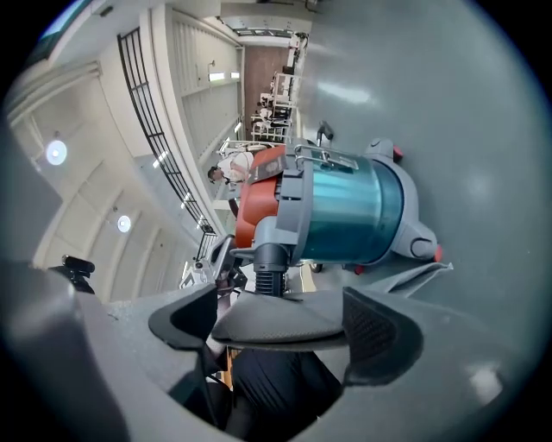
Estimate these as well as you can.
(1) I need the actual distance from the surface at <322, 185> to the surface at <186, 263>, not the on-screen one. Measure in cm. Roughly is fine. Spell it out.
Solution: Nine hundred thirty-one centimetres
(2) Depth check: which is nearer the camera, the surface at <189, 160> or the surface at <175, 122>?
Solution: The surface at <175, 122>
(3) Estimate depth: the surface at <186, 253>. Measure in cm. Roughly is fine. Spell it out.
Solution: Seven hundred thirty-five centimetres
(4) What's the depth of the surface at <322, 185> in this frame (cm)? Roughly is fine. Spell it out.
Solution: Twenty-one centimetres
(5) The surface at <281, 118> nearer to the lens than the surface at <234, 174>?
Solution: No
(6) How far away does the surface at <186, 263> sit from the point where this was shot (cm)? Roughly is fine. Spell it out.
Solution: Seven hundred three centimetres
